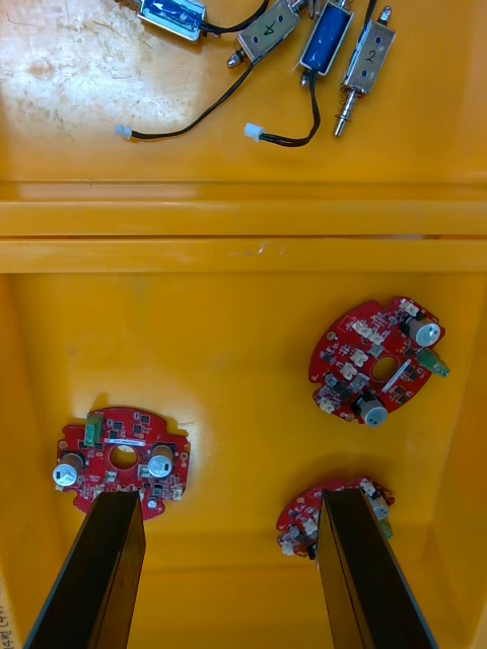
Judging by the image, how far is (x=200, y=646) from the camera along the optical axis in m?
0.282

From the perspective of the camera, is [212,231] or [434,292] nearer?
[212,231]

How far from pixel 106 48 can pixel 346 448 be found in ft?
0.962

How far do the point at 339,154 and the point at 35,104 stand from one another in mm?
167

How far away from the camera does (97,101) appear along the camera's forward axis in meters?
0.210

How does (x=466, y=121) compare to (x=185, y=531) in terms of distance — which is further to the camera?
(x=185, y=531)

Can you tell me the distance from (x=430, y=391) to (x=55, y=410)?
26.3cm

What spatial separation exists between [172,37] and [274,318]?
164 mm

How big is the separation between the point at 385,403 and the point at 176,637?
22.8cm

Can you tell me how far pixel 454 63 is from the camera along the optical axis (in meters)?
0.210

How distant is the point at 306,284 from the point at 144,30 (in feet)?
0.530

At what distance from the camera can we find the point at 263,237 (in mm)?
175

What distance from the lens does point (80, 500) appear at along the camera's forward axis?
28.5 cm

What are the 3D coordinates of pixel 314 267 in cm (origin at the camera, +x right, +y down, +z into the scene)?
(3.6, -2.1, 18.0)

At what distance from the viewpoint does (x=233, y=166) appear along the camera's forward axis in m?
0.224

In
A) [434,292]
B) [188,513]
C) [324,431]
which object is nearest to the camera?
[434,292]

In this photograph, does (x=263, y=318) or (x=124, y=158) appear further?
(x=263, y=318)

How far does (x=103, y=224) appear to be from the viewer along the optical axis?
0.170m

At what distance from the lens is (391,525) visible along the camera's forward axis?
0.324 meters

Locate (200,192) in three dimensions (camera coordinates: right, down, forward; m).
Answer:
(-0.016, -0.060, 0.195)

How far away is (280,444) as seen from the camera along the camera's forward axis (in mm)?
289

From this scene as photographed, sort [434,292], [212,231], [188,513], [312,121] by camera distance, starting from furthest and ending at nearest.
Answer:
[188,513] > [434,292] > [312,121] > [212,231]

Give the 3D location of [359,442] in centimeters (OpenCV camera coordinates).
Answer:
(9.3, 9.4, 29.2)
